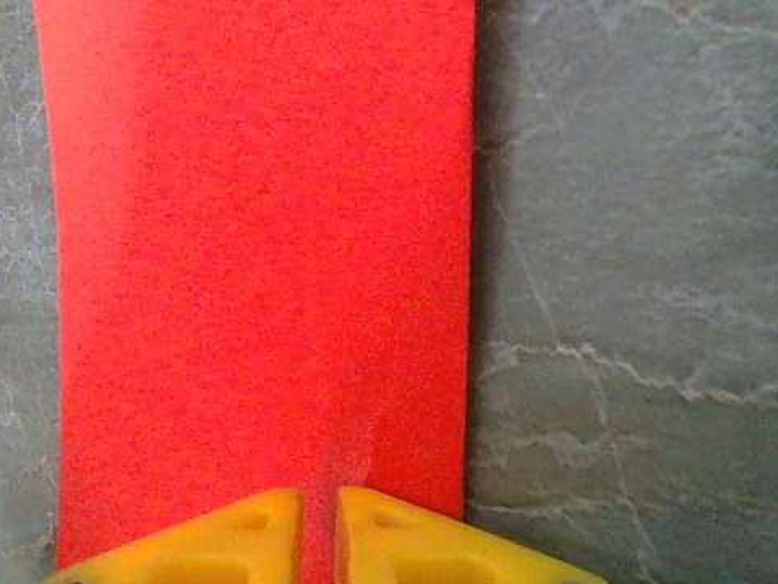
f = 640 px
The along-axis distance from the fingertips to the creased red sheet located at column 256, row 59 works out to 2.8 centimeters.
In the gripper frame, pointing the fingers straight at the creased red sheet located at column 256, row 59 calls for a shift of 1.0 centimeters left and 6.1 centimeters up.
